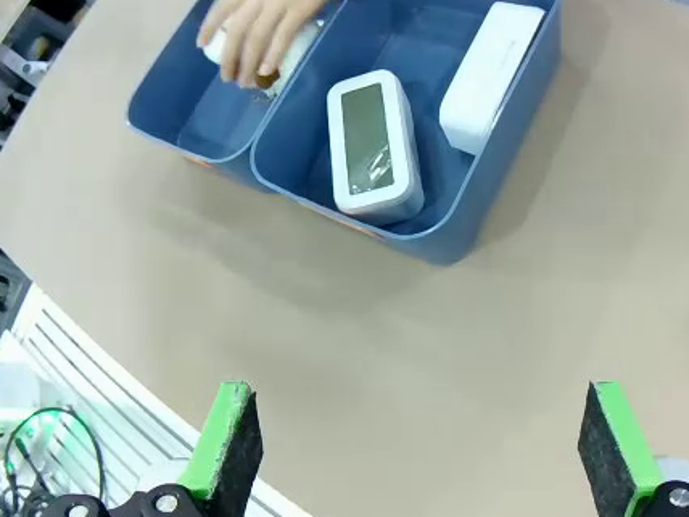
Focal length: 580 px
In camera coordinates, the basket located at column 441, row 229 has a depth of 0.41 m.
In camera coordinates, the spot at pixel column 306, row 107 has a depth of 0.54 m.
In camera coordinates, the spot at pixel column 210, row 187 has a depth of 0.64 m.
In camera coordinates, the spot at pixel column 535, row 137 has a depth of 0.50 m.
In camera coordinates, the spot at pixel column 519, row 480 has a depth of 0.42 m.
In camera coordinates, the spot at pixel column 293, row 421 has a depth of 0.51 m.
